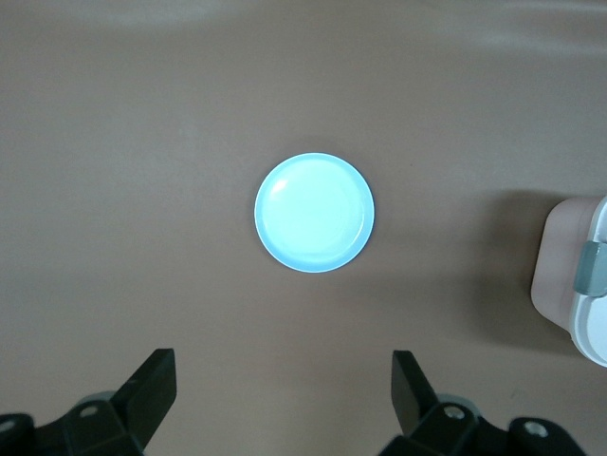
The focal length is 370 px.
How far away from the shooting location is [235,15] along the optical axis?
56.6 centimetres

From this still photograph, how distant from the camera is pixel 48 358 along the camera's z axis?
0.618m

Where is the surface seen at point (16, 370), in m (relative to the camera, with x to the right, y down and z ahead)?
(-0.493, 0.236, 0.620)

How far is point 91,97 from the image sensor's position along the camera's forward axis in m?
0.579

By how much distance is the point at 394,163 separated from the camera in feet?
1.912

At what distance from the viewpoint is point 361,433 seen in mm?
623

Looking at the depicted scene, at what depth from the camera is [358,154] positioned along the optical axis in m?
0.582

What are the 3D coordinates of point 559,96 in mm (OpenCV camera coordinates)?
(394, -211, 569)

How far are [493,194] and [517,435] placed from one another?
558mm

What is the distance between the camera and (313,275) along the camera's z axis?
60.0cm

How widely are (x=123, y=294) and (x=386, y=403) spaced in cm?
47.6

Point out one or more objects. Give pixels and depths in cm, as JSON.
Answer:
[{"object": "light blue plate", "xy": [315, 212], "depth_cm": 58.5}, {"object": "white lidded box", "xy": [579, 285], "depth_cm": 44.4}]

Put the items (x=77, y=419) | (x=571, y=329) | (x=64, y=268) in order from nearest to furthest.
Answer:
(x=77, y=419) < (x=571, y=329) < (x=64, y=268)

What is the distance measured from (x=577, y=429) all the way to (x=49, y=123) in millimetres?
1006

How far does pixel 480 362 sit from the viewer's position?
0.609 meters

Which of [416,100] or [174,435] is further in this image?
[174,435]

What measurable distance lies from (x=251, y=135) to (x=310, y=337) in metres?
0.342

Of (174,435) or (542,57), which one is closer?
(542,57)
